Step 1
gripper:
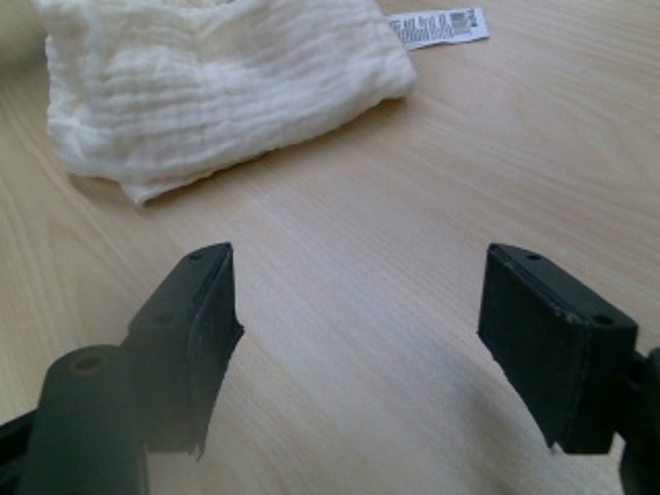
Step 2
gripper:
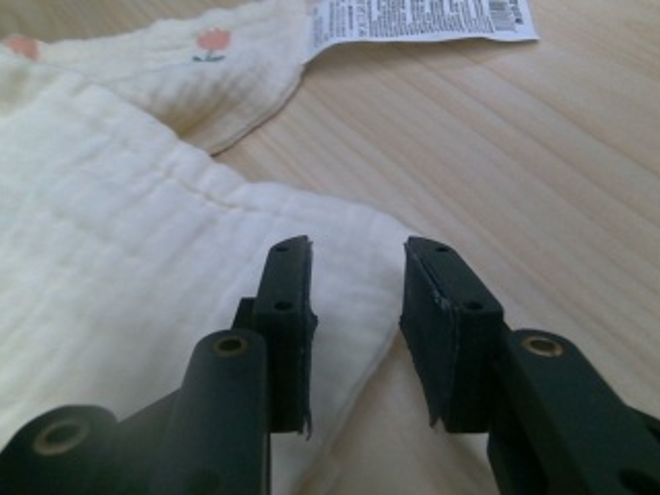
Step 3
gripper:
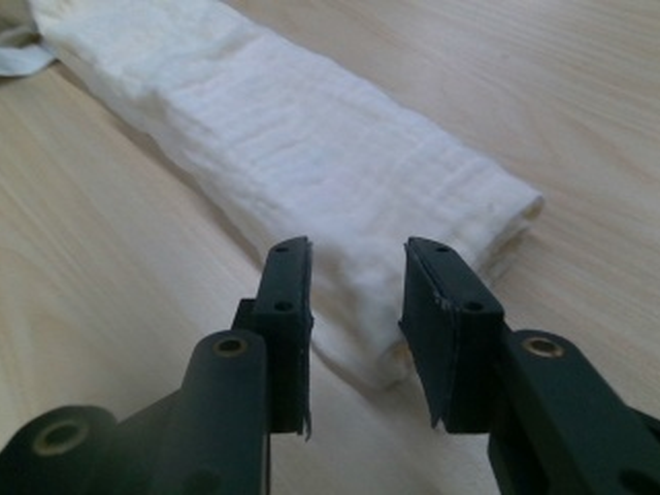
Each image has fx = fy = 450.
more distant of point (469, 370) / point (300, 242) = Point (300, 242)
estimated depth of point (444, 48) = 20.7 cm
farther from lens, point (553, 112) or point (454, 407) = Point (553, 112)
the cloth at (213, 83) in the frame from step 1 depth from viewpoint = 19.8 cm
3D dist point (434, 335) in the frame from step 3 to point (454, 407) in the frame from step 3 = 1.2 cm
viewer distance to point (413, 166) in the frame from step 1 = 17.7 cm
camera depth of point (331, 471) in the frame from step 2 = 10.6 cm
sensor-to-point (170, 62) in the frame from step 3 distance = 20.0 cm
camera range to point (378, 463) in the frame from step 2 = 10.9 cm
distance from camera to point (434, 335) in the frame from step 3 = 7.9 cm
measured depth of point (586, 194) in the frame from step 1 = 15.5 cm
